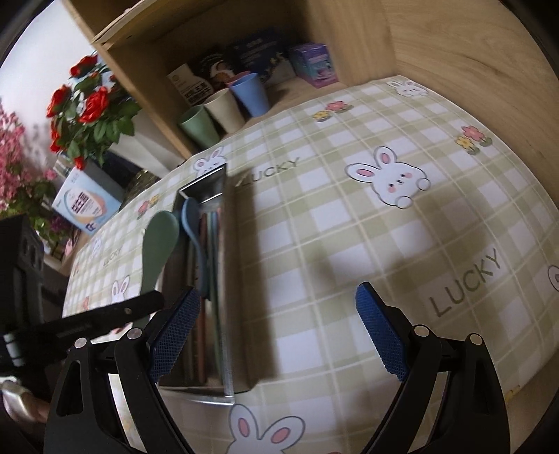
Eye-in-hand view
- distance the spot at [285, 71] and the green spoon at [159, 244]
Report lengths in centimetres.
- 65.3 centimetres.
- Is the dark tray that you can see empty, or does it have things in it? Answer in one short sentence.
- The dark tray has utensils in it.
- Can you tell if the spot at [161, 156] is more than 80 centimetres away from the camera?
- No.
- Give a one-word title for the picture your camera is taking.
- Tabletop
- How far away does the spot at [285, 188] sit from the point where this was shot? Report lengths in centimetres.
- 27.2 centimetres.
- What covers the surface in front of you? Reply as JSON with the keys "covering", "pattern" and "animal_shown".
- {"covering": "tablecloth", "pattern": "checked", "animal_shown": "rabbit"}
